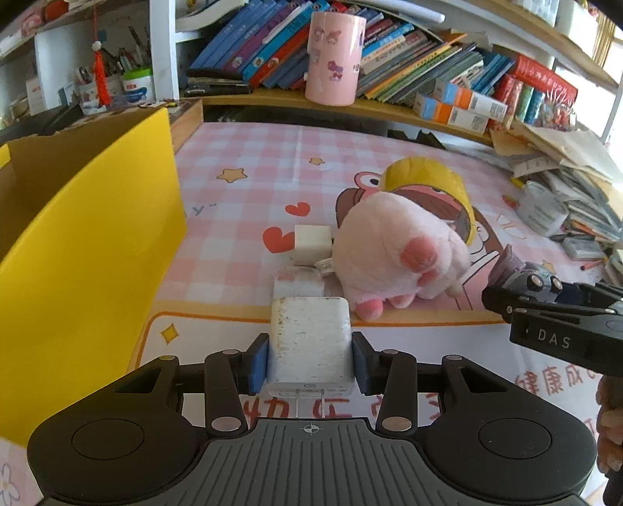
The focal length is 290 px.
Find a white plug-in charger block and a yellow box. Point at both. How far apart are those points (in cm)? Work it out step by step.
White plug-in charger block: at (310, 343), depth ~ 12.6 cm
Yellow box: at (94, 224), depth ~ 11.5 cm
Difference across the image ~ 12.3 cm
Depth difference = 12.6 - 11.5 = 1.1 cm
Total distance = sqrt(difference across the image**2 + depth difference**2) = sqrt(12.3**2 + 1.1**2) = 12.3 cm
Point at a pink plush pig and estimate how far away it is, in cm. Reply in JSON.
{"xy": [394, 252], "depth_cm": 16.0}
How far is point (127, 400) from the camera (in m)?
0.061
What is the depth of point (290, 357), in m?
0.123
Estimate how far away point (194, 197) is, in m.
0.282
